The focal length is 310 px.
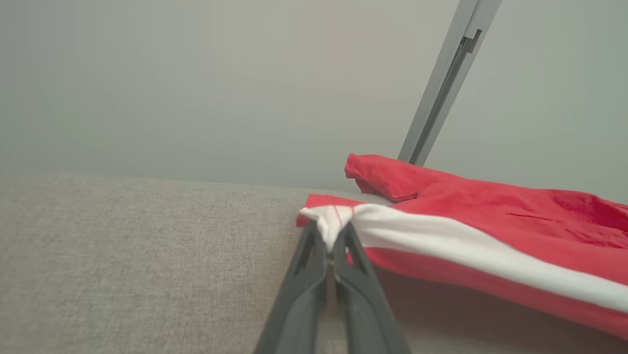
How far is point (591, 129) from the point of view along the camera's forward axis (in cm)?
61.0

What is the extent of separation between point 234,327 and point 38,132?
0.54 meters

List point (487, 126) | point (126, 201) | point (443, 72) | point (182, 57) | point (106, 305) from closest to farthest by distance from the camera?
point (106, 305) < point (126, 201) < point (182, 57) < point (443, 72) < point (487, 126)

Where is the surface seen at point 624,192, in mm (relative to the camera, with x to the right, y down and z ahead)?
(810, 35, 725)

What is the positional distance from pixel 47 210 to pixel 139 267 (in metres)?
0.07

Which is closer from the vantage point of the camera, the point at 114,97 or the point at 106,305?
the point at 106,305

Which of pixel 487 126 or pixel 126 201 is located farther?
pixel 487 126

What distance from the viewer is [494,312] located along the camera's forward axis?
161 millimetres

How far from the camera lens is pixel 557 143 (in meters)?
0.62

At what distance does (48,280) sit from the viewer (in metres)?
0.14

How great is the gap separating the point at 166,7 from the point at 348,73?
10.29 inches

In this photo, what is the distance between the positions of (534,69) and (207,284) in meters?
0.63

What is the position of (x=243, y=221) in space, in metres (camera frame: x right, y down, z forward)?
(-0.045, 0.028, 0.198)

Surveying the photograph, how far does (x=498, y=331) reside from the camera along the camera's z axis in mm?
151

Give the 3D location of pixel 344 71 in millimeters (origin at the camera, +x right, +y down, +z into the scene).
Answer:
(49, -163, 495)

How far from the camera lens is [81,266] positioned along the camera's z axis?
0.483ft

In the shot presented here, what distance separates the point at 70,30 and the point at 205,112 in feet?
0.62

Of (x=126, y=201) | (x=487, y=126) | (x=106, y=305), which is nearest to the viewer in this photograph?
(x=106, y=305)

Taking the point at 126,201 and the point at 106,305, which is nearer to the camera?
the point at 106,305

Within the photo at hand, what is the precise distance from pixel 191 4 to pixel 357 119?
0.948 ft

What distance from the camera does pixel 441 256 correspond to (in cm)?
12.4

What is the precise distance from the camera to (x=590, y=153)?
64.4 centimetres

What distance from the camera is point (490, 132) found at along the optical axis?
0.60 metres
